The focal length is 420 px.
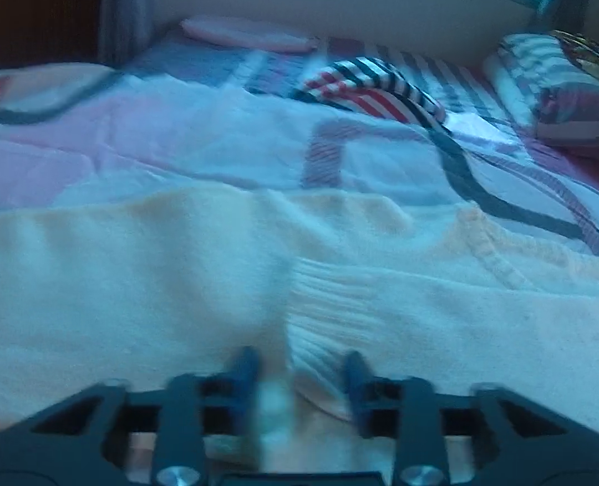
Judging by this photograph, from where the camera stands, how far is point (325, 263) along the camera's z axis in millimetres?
206

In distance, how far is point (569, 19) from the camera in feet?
4.407

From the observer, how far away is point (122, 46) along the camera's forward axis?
1.532 metres

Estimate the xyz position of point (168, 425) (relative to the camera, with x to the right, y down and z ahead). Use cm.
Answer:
(-2.7, 3.7, 7.5)

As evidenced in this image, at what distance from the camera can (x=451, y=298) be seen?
0.660ft

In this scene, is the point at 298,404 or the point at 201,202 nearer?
the point at 298,404

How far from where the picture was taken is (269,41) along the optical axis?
1.351 metres

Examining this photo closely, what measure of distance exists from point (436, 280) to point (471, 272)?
2.9 centimetres

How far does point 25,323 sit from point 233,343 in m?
0.095

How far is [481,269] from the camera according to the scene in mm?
224

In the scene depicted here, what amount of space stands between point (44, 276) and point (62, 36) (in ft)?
6.608

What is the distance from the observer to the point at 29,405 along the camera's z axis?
4.87 inches

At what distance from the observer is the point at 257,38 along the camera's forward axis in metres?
1.349

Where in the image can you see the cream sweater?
(90, 301)

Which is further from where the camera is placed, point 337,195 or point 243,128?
point 243,128

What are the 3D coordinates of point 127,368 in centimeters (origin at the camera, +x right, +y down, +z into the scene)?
(-6.7, 4.8, 14.6)

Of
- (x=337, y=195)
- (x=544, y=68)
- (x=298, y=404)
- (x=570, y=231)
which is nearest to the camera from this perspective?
(x=298, y=404)

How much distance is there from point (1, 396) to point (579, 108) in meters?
1.437
